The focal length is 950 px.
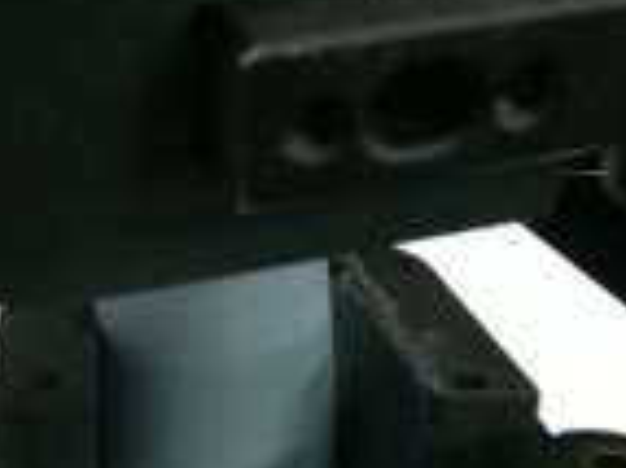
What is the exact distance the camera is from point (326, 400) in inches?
3.60

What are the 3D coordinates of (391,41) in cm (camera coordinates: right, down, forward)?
(0.4, -1.2, 5.9)

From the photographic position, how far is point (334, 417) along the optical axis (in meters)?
0.094

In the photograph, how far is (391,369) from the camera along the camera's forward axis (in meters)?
0.085

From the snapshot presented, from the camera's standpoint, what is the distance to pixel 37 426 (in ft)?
0.234

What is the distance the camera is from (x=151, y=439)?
0.277 ft

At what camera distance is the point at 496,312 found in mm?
354

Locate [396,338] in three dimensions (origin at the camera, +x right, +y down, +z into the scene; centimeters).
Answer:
(0.7, 0.9, 8.6)

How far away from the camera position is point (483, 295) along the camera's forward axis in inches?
14.08

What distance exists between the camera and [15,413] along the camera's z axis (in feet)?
0.234

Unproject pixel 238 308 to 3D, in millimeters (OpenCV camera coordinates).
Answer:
(-7, 6, 82)

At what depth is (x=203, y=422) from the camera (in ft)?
0.274
